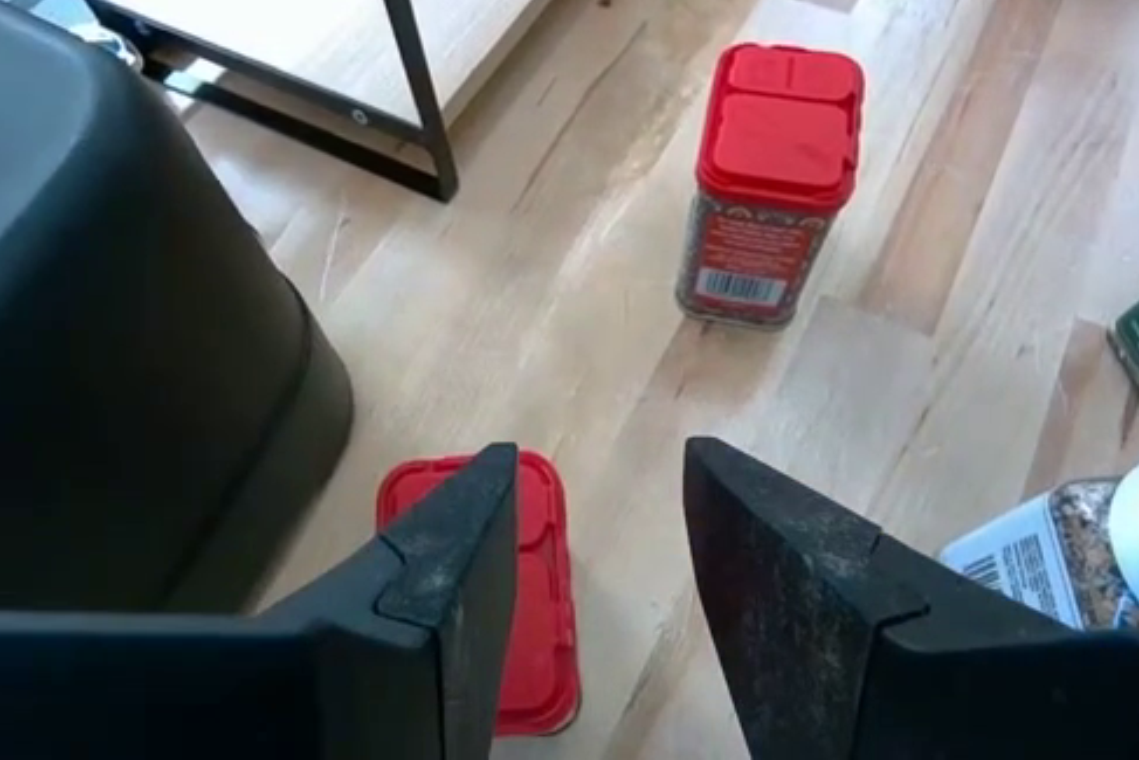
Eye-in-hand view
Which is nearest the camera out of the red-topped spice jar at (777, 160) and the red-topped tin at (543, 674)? the red-topped tin
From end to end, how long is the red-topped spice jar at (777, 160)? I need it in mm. 99 millimetres
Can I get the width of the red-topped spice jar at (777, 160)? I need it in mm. 46 millimetres
